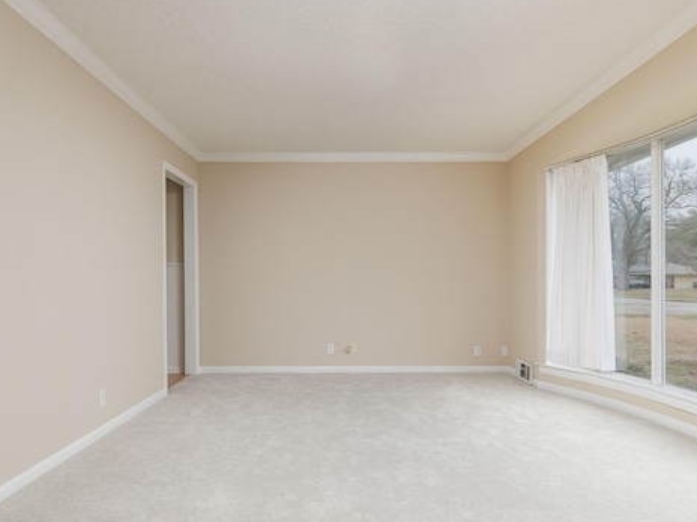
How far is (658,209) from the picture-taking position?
11.3 ft

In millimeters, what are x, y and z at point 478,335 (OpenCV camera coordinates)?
(1642, 947, 5104)

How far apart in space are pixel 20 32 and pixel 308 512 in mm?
3060

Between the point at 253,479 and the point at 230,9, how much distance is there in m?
2.72

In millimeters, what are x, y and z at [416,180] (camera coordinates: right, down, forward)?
(865, -1010, 5195)

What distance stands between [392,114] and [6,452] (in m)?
3.75

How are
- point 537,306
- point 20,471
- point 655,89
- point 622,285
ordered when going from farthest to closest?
point 537,306, point 622,285, point 655,89, point 20,471

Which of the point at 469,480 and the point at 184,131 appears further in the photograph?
the point at 184,131

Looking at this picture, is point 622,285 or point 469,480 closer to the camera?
point 469,480

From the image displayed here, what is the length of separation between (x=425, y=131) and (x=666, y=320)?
2795 mm

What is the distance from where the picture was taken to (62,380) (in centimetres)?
260

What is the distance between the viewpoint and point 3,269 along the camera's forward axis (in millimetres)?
2172

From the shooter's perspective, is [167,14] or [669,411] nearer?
[167,14]

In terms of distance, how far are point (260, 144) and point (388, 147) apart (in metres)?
1.50

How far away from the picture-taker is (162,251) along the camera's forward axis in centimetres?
410

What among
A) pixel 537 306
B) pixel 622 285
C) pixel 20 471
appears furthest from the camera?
pixel 537 306

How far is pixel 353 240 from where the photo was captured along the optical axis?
5.16 m

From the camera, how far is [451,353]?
5.09 m

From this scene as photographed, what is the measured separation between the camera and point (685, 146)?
3.25m

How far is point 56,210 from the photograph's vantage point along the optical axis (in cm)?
261

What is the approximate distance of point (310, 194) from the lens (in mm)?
5163

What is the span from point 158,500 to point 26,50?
2.64 m

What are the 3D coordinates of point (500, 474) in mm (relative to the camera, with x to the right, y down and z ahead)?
(901, 1268, 2353)
